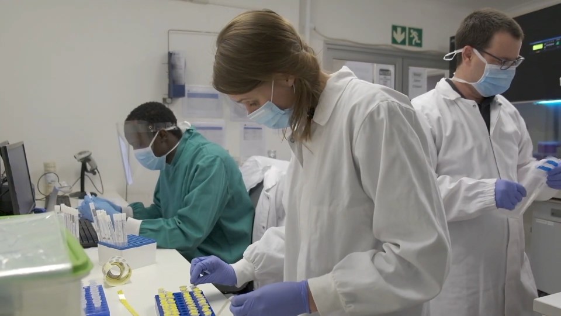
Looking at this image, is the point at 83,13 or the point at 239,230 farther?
the point at 83,13

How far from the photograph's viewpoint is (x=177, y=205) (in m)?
1.85

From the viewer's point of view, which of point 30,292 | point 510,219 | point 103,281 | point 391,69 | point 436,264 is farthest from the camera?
point 391,69

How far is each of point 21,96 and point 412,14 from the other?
3.09m

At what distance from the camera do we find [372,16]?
142 inches

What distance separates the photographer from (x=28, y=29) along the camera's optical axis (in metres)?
2.61

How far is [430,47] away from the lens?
3848mm

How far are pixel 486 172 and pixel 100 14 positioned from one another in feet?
8.05

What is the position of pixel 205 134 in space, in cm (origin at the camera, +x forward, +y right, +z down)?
(309, -54, -17)

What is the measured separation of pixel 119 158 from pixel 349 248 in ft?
7.81

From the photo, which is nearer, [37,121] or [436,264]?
[436,264]

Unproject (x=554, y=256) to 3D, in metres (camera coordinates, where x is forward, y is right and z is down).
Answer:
(2.60, 1.66, 0.59)

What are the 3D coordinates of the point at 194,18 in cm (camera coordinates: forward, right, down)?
(298, -60, -97)

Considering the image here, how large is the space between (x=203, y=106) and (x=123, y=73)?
58cm

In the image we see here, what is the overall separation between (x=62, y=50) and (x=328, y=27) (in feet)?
6.38

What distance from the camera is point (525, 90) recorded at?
3209 millimetres

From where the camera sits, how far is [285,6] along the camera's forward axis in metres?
3.23

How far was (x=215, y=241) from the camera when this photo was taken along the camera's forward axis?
70.5 inches

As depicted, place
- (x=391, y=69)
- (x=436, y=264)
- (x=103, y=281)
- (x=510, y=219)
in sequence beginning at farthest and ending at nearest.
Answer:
(x=391, y=69)
(x=510, y=219)
(x=103, y=281)
(x=436, y=264)

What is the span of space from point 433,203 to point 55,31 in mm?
2676

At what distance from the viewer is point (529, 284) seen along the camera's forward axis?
1.46 meters

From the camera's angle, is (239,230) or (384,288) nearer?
(384,288)

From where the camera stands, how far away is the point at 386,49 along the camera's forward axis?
370cm
